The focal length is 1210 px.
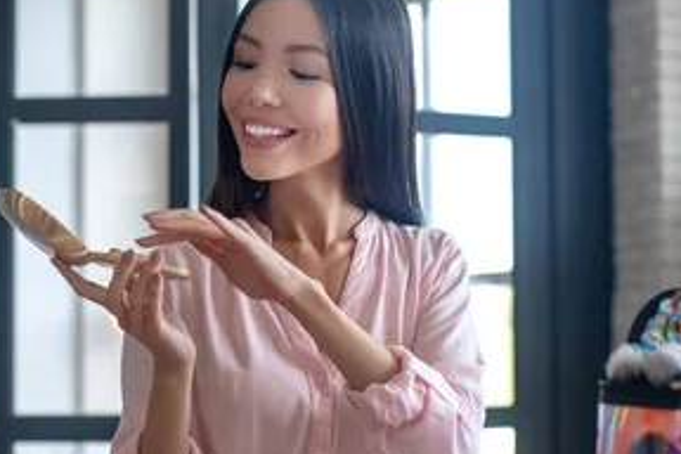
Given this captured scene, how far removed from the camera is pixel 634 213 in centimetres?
424

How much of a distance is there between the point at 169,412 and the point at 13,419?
6.41 feet

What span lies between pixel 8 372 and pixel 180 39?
1027mm

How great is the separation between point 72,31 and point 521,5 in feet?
5.61

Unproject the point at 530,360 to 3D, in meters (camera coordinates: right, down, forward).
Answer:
(0.64, 0.45, 4.16)

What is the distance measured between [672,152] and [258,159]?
2919 millimetres

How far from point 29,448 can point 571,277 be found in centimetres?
196

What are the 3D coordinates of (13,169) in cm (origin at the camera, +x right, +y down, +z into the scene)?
(-90, -16, 327)

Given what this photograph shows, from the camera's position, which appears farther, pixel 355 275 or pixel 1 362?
pixel 1 362

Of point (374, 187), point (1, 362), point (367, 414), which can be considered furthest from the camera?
point (1, 362)

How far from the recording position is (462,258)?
1655mm

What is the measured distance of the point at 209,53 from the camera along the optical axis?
3634 mm

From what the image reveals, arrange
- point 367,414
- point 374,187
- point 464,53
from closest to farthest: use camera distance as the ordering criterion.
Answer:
point 367,414
point 374,187
point 464,53

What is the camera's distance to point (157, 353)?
1376 millimetres

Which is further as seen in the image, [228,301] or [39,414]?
[39,414]

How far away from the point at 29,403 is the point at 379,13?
2041mm

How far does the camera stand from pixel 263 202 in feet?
5.48

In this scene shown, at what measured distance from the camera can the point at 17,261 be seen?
3.20 m

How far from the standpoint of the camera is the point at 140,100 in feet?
10.9

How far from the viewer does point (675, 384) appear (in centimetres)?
96

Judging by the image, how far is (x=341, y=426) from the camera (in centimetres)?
151

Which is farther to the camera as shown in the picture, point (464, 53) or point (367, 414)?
point (464, 53)

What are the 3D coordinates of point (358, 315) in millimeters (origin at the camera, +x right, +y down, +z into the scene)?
(22, 114, 1570)
